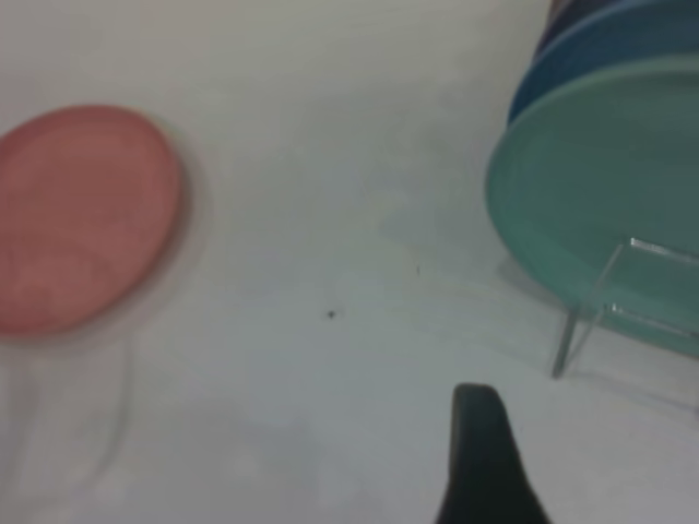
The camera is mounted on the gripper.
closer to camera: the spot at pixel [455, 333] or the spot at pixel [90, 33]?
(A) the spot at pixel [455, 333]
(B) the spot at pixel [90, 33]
(A) the spot at pixel [455, 333]
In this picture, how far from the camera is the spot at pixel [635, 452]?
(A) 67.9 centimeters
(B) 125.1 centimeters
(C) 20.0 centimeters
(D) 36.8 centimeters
(D) 36.8 centimeters
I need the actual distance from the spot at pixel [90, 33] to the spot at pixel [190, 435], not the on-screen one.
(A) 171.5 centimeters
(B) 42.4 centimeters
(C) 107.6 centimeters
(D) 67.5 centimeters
(B) 42.4 centimeters
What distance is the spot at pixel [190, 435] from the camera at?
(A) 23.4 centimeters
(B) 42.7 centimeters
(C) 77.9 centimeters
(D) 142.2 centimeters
(B) 42.7 centimeters
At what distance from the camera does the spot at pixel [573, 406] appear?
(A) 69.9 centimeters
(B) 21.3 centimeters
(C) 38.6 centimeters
(C) 38.6 centimeters
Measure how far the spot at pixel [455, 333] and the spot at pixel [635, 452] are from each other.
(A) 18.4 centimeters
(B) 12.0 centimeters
(B) 12.0 centimeters
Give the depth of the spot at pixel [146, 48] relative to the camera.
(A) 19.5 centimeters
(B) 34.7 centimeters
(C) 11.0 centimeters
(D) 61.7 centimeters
(D) 61.7 centimeters
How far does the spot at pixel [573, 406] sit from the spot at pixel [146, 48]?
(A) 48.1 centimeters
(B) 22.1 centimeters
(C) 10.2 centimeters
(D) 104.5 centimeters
(A) 48.1 centimeters
